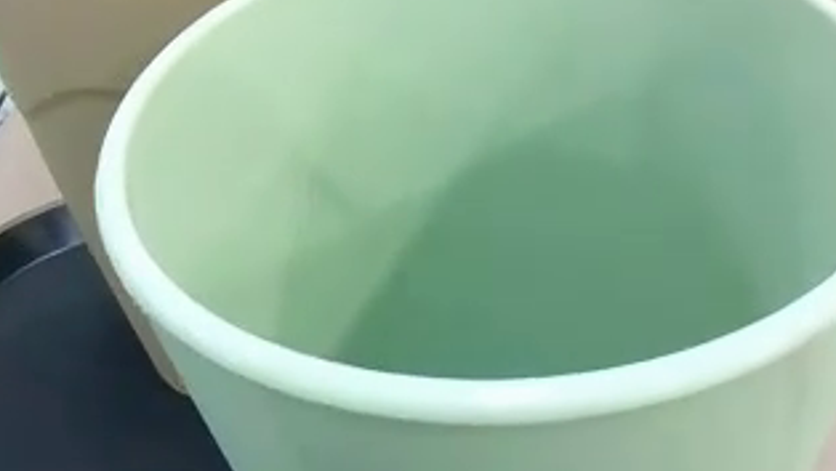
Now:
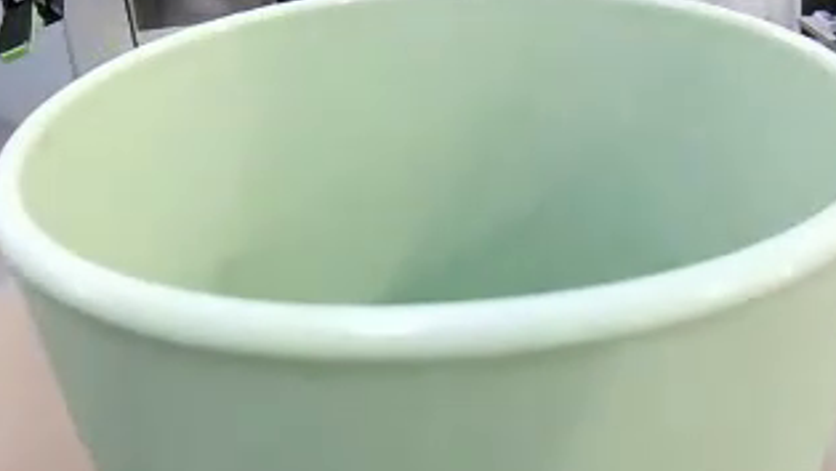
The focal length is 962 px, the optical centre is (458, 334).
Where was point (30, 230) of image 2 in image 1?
on the gripper
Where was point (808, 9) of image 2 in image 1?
out of view
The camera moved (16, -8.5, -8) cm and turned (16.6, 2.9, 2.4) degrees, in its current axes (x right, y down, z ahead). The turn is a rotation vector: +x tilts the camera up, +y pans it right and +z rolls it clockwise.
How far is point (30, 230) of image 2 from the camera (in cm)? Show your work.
Same point in image 1: it moves with the camera, so can't triangulate
Depth ~ 6.7 cm
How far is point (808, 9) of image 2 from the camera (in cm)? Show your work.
Same point in image 1: out of view, so can't triangulate
Depth ~ 292.4 cm
